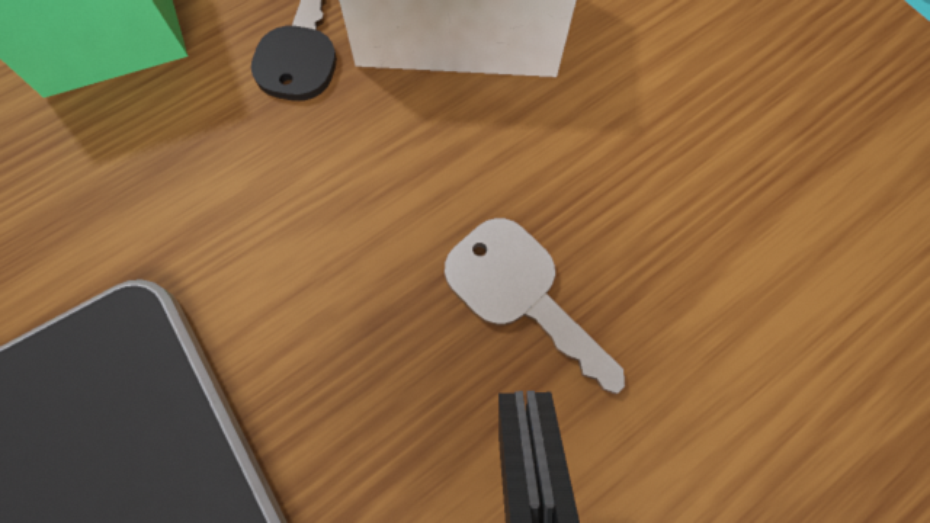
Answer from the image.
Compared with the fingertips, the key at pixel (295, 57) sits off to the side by 6.0 centimeters left.
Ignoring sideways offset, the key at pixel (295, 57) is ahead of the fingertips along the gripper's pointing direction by 9.5 centimeters.
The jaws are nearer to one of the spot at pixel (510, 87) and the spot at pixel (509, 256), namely the spot at pixel (509, 256).
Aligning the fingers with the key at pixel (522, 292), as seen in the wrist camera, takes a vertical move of 0.2 centimeters up.
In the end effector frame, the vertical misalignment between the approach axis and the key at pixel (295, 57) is 5.4 centimeters up.
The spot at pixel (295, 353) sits 6.6 centimeters from the gripper's fingertips.
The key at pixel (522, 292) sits 15.7 centimeters from the camera.
